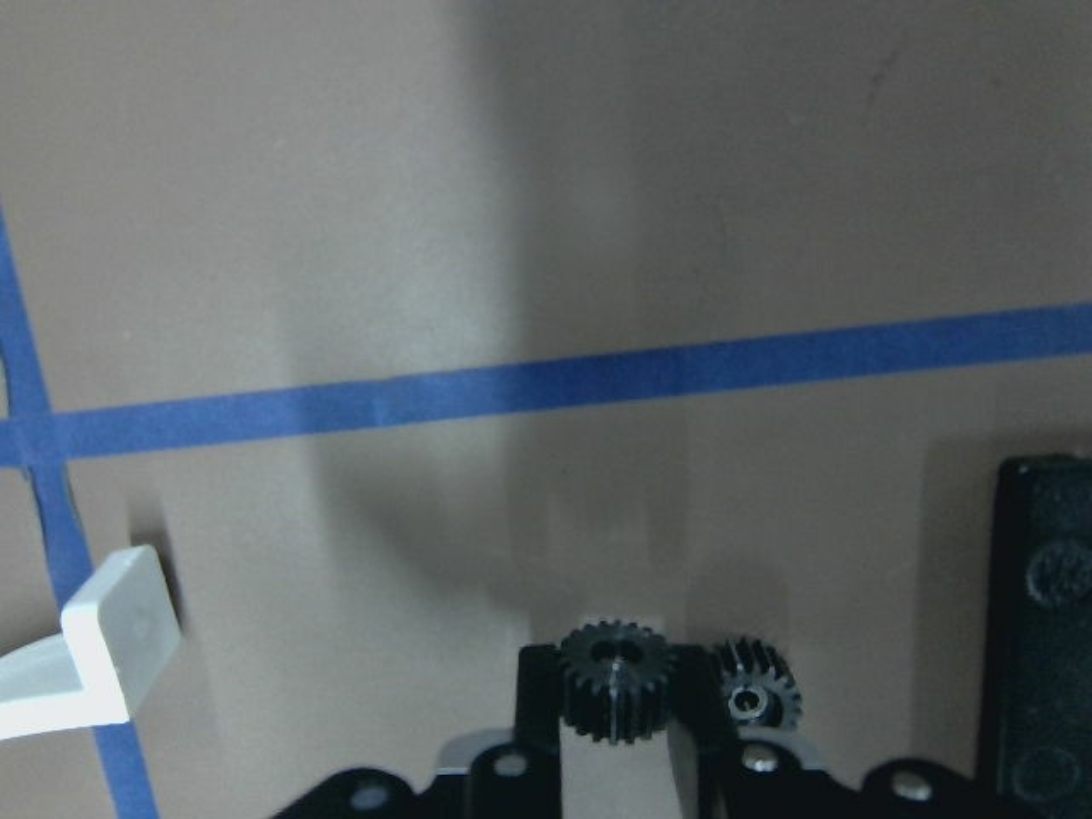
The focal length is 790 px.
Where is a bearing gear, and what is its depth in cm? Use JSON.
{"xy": [616, 664], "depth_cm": 14.4}
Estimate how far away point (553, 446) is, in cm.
15.9
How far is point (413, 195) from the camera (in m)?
0.148
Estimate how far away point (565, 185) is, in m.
0.147
